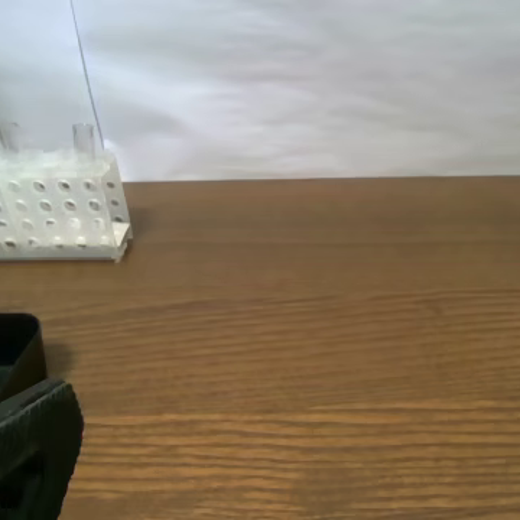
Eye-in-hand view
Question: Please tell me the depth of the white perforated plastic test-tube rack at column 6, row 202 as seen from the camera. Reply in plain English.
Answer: From the viewpoint of this photo, the white perforated plastic test-tube rack is 427 millimetres away.

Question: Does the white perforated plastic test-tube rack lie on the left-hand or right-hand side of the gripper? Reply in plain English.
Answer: In this image, the white perforated plastic test-tube rack sits on the gripper's left.

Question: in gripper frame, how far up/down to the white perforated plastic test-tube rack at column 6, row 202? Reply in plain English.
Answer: In the gripper's frame, the vertical correction needed to align with the white perforated plastic test-tube rack at column 6, row 202 is 79 millimetres down.

